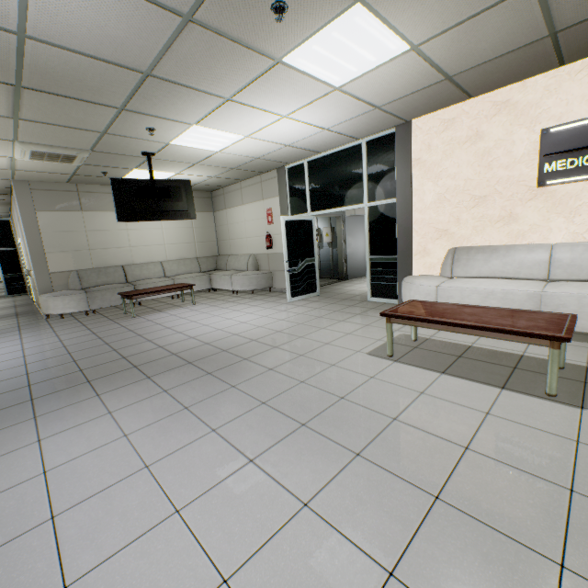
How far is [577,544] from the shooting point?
1.30m

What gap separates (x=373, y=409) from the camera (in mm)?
2428

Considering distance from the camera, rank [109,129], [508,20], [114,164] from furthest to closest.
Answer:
[114,164]
[109,129]
[508,20]

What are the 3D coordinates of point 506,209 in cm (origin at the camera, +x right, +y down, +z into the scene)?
(315, -126, 436)

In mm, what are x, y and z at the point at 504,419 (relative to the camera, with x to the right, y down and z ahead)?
(1558, 926, 2172)

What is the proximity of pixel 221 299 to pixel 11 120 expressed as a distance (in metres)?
5.05

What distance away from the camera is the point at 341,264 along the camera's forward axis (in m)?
9.55

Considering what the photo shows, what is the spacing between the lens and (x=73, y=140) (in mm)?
4750

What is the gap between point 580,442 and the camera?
6.21 ft

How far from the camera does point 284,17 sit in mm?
2398

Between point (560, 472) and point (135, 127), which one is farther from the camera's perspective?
point (135, 127)

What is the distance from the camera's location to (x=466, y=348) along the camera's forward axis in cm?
349

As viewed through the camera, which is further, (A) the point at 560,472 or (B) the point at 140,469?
(B) the point at 140,469

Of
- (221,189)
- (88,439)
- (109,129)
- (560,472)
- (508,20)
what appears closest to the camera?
(560,472)

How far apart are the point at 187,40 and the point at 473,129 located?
4114 mm

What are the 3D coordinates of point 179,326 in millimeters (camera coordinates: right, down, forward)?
(-2152, 614, 5531)

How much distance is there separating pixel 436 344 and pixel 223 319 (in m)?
3.83

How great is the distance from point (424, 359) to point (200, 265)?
321 inches

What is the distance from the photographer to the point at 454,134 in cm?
467

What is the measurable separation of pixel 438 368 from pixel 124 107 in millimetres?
4981

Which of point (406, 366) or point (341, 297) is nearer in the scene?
point (406, 366)

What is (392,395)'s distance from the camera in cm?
261

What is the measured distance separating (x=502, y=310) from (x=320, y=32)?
3243 millimetres
